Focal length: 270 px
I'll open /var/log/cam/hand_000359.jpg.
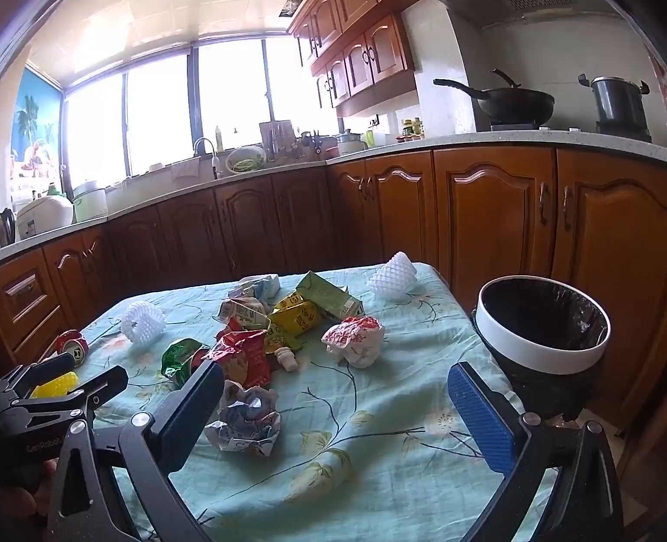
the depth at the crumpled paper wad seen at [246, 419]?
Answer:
The depth of the crumpled paper wad seen at [246, 419] is 17.9 cm.
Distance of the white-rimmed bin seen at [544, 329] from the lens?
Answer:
In camera coordinates, the white-rimmed bin seen at [544, 329] has a depth of 32.5 cm.
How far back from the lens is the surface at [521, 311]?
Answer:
The range from the camera to the surface at [521, 311] is 34.6 cm.
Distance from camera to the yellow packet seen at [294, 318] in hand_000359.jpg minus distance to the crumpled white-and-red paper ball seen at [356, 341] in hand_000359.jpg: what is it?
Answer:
Relative to the camera, the yellow packet seen at [294, 318] in hand_000359.jpg is deeper than the crumpled white-and-red paper ball seen at [356, 341] in hand_000359.jpg by 8.4 cm.
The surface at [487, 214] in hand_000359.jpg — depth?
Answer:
The distance between the camera and the surface at [487, 214] in hand_000359.jpg comes out to 70.8 cm.
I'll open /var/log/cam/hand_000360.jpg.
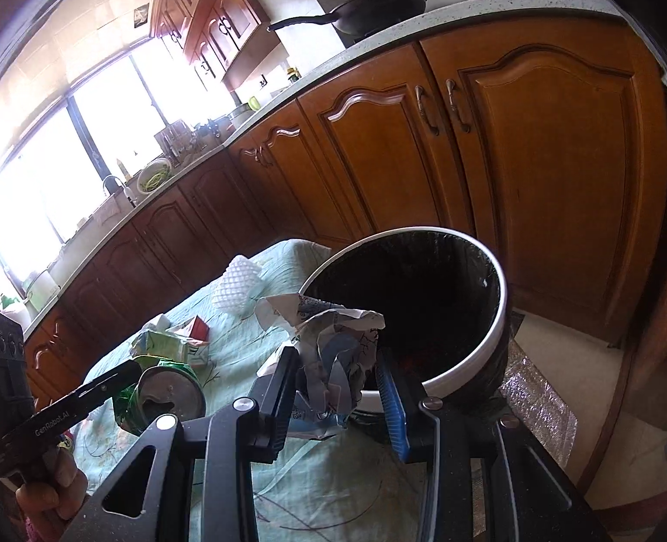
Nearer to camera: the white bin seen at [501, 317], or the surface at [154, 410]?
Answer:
Comparing how far the white bin seen at [501, 317] and the surface at [154, 410] are from the camera, the nearer is the surface at [154, 410].
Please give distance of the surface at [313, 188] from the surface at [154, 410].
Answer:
A straight line from the surface at [313, 188] to the surface at [154, 410] would be 99.7 cm long.
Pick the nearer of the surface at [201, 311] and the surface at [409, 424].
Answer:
Of the two, the surface at [201, 311] and the surface at [409, 424], the one nearest the camera is the surface at [409, 424].
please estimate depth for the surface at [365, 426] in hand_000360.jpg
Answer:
Along the camera's viewing axis, the surface at [365, 426] in hand_000360.jpg is 19.4 cm out.
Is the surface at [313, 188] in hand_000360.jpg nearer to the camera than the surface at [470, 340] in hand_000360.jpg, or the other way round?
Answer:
Between the surface at [470, 340] in hand_000360.jpg and the surface at [313, 188] in hand_000360.jpg, the one more in the foreground is the surface at [470, 340] in hand_000360.jpg.
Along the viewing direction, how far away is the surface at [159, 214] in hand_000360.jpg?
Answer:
Looking through the camera, the surface at [159, 214] in hand_000360.jpg is about 128.5 cm away.
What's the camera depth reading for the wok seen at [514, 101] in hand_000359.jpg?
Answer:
The depth at the wok seen at [514, 101] in hand_000359.jpg is 60.0 cm.
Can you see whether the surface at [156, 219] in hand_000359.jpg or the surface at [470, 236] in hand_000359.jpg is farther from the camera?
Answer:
Depth comparison of the surface at [156, 219] in hand_000359.jpg and the surface at [470, 236] in hand_000359.jpg: the farther is the surface at [156, 219] in hand_000359.jpg.
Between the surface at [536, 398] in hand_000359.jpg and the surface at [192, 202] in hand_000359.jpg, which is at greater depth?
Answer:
Looking at the surface at [536, 398] in hand_000359.jpg and the surface at [192, 202] in hand_000359.jpg, the one further back is the surface at [192, 202] in hand_000359.jpg.
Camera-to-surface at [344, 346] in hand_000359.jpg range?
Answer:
The distance between the camera and the surface at [344, 346] in hand_000359.jpg comes out to 25.1 cm.
